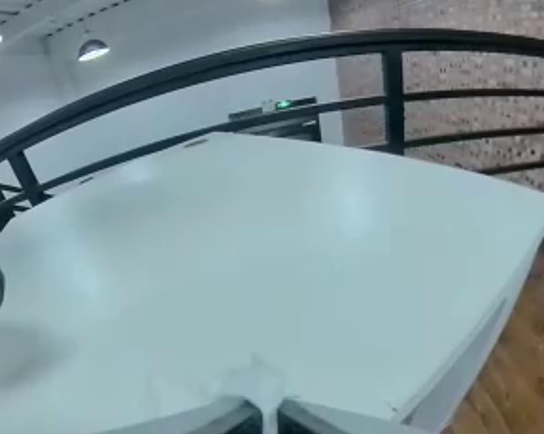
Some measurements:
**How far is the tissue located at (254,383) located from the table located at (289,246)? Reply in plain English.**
Around 13.5 centimeters.

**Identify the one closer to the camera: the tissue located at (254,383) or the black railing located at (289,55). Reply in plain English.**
The tissue is nearer.

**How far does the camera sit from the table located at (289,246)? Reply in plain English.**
About 22.3 centimeters from the camera.

